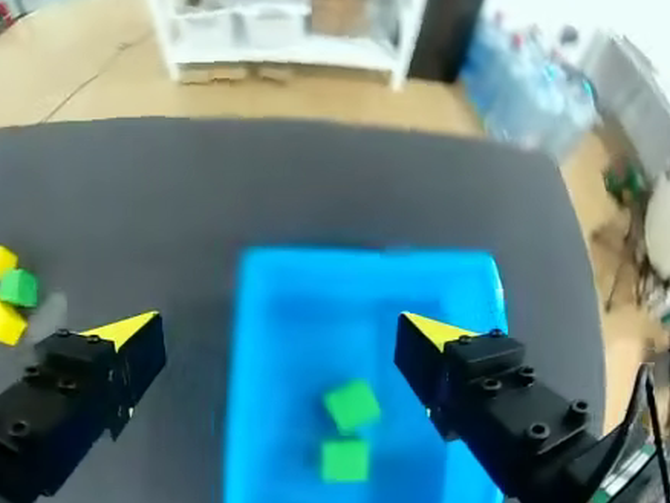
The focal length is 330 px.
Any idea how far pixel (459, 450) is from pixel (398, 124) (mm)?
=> Around 1359 mm
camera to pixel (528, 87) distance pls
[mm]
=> Around 1071 mm
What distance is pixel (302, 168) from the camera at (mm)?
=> Around 307 mm
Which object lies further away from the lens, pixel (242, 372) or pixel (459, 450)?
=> Pixel (459, 450)
